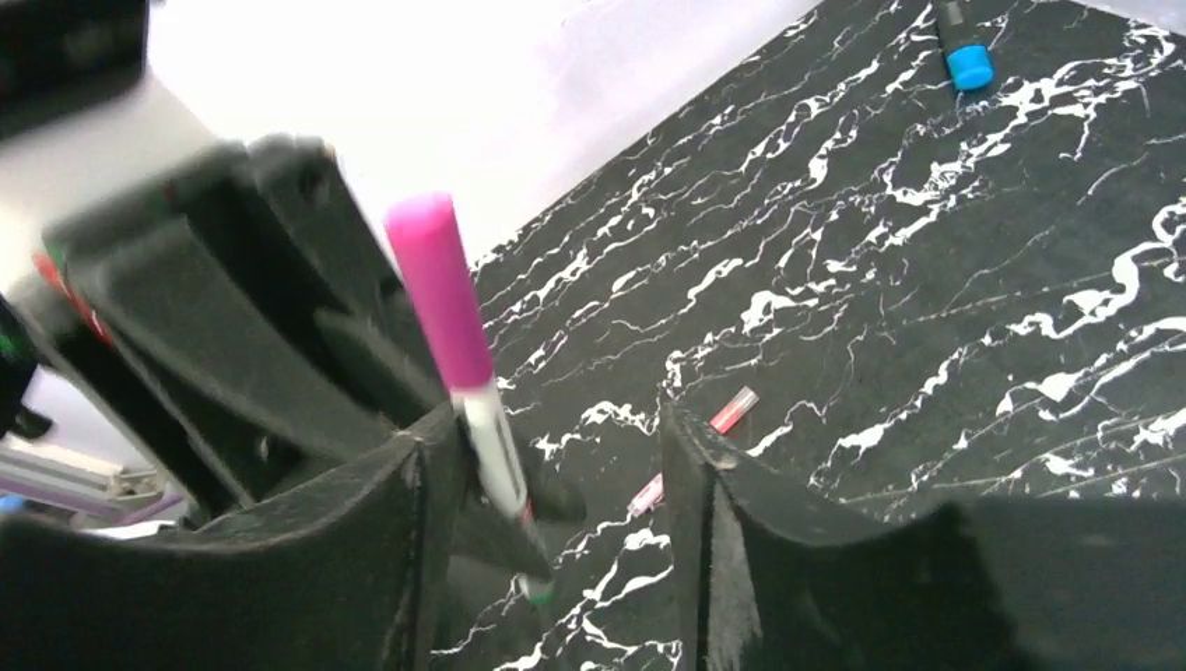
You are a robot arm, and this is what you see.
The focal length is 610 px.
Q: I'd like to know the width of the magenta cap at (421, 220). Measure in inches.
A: 0.4 in
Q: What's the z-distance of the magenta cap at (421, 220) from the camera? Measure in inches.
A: 3.9 in
